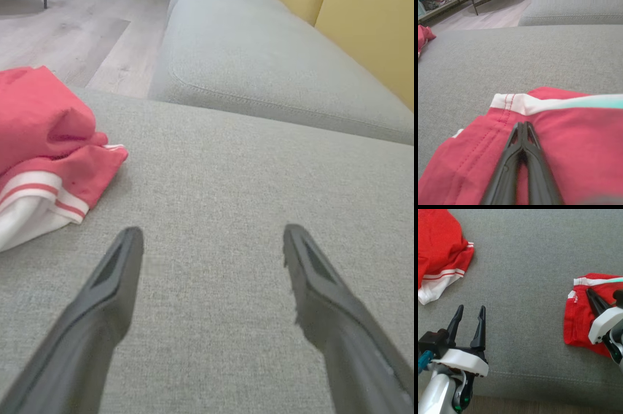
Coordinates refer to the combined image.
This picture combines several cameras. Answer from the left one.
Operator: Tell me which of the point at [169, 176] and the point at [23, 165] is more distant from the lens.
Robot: When the point at [169, 176] and the point at [23, 165] are compared by camera distance, the farther is the point at [169, 176].
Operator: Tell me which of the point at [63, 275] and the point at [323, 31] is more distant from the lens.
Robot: When the point at [63, 275] and the point at [323, 31] are compared by camera distance, the farther is the point at [323, 31].
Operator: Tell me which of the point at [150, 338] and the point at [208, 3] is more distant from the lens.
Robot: When the point at [150, 338] and the point at [208, 3] are compared by camera distance, the farther is the point at [208, 3].
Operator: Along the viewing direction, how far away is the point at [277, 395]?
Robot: The point at [277, 395] is at a depth of 0.185 m.
